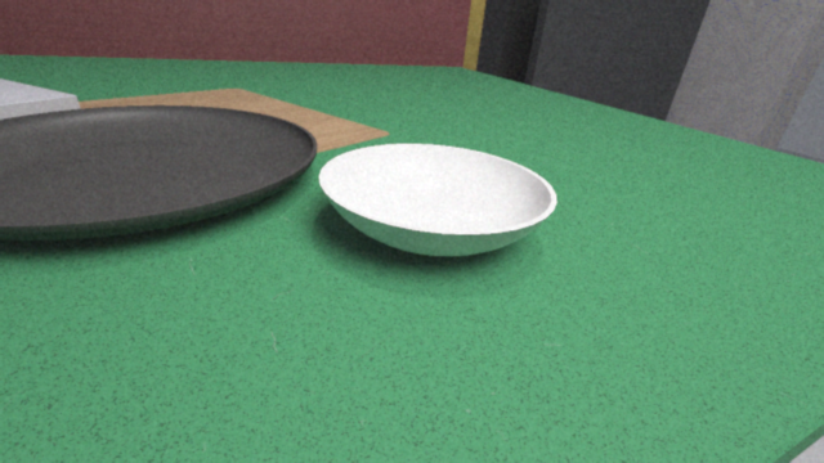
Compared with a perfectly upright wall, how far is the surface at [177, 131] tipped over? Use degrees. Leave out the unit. 71
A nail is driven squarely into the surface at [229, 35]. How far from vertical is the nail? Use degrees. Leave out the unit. 90
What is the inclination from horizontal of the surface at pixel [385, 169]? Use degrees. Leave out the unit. 49
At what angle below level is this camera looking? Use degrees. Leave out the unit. 28
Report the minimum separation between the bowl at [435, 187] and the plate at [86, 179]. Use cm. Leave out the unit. 2.6
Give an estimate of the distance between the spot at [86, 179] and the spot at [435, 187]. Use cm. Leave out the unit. 26.8
